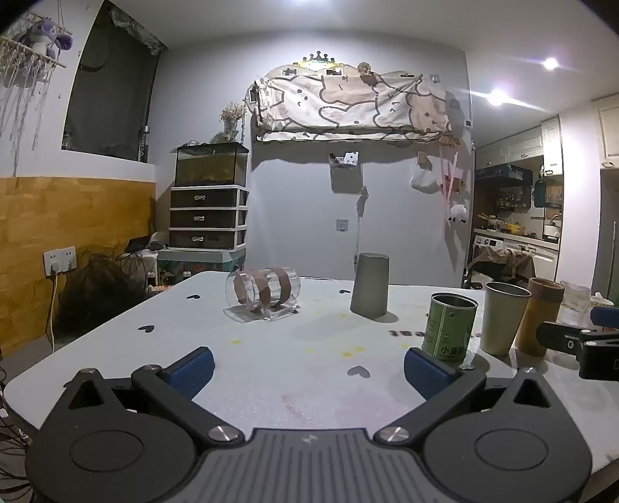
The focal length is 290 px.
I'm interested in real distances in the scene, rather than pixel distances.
How far is the point at (x=190, y=138) located from the point at (x=257, y=138)? Use a full sentence. The point at (x=190, y=138) and the point at (x=257, y=138) sit about 0.41 metres from each other.
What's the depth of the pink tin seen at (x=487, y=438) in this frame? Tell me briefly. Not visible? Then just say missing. missing
Length of the straight line joining the point at (x=476, y=87) and the point at (x=471, y=269)? Use a full sentence. The segment joining the point at (x=476, y=87) and the point at (x=471, y=269) has a length of 1.42 metres.
Point to a white table, then give the depth in m. Not visible? Then just say missing. (x=271, y=379), 0.33 metres
The grey cup seen at (x=370, y=285) is how far from the camera? Use a full sentence. Not visible? Then just say missing. The camera is separated from the grey cup seen at (x=370, y=285) by 0.56 metres.
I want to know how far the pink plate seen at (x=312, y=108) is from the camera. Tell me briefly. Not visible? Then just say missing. missing
Where in the image can you see a green tin? Not visible? Then just say missing. (x=451, y=327)
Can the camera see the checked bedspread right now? no
